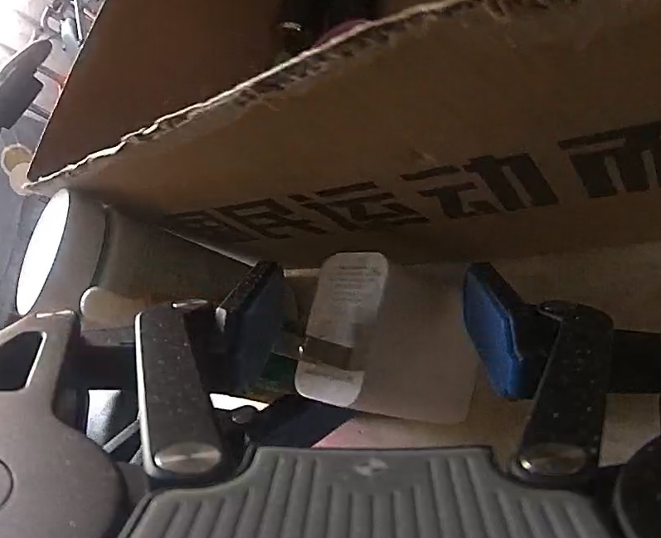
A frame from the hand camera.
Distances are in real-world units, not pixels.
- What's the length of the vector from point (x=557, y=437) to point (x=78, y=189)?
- Estimated: 7.7 inches.
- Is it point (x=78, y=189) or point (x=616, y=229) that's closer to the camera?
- Point (x=616, y=229), by the look of it.
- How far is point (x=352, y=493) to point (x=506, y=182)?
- 3.5 inches
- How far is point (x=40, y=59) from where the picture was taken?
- 66.7 inches or so.
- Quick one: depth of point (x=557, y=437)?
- I'd say 2.5 inches.
